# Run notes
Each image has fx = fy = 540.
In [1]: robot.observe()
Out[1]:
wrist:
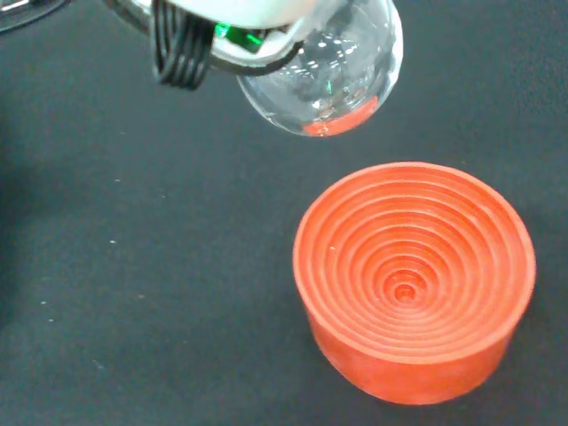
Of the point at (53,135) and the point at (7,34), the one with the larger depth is the point at (7,34).
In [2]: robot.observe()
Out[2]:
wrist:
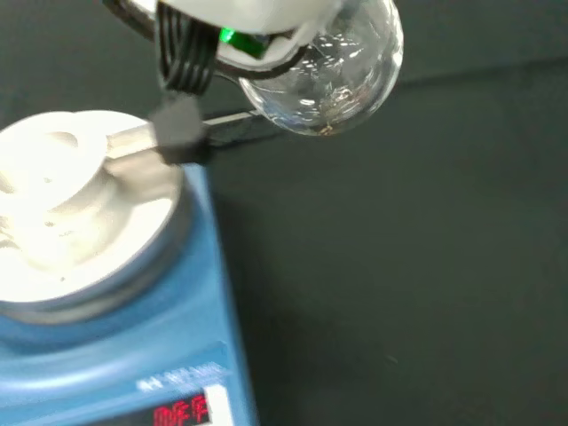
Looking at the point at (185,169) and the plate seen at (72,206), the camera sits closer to the plate seen at (72,206).
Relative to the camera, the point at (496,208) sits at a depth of 39.2 cm.
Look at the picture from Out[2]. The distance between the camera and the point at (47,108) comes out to 50.0 cm.
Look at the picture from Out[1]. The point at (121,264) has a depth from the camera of 31.3 cm.
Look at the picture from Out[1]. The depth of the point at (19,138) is 37.9 cm.
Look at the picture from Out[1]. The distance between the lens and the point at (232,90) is 38.1 cm.
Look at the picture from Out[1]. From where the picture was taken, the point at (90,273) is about 31.2 cm away.
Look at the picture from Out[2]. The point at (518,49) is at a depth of 49.0 cm.
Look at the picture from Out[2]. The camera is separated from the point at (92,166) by 29.6 cm.
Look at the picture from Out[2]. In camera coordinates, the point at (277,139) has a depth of 45.9 cm.
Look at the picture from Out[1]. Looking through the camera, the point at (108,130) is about 37.4 cm away.
